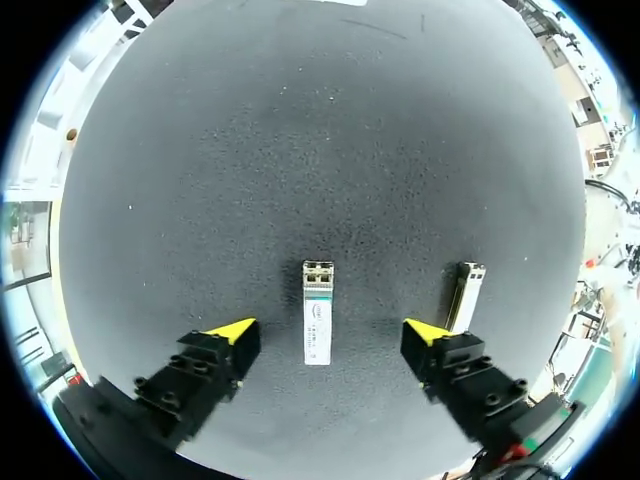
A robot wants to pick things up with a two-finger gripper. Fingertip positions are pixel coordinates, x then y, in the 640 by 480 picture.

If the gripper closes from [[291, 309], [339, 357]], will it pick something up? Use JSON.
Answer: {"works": false, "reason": "slips"}

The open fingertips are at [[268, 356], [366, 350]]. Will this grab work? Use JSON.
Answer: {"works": true}

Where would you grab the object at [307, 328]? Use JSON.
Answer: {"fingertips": [[282, 316], [352, 316]]}

